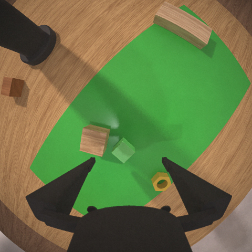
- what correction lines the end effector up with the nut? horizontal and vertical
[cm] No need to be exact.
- You'd go 7 centimeters right and 8 centimeters down.
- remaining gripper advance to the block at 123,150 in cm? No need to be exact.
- I'd say 4 centimeters.
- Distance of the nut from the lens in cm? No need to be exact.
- 22 centimeters from the camera.
